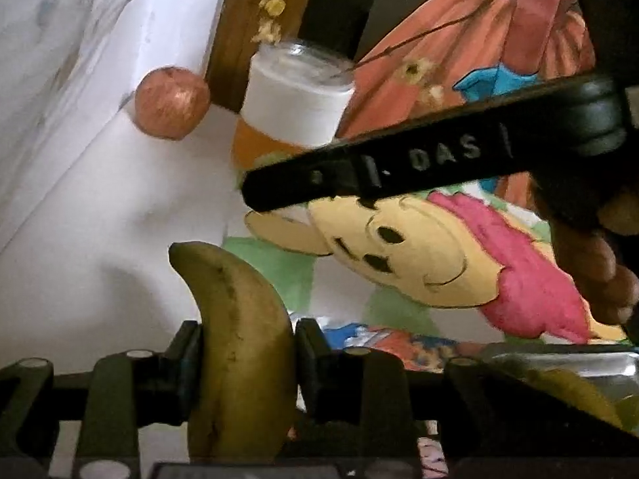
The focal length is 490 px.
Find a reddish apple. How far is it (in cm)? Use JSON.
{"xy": [172, 102], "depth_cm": 39.2}
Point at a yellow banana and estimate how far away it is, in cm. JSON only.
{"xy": [243, 344], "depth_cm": 12.7}
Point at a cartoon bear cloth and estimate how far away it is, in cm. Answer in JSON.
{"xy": [426, 252], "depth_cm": 37.7}
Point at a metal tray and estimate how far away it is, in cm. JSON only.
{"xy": [636, 373], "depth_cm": 27.8}
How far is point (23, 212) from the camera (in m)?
0.27
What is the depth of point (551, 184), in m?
0.15
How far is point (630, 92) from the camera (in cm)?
11.0
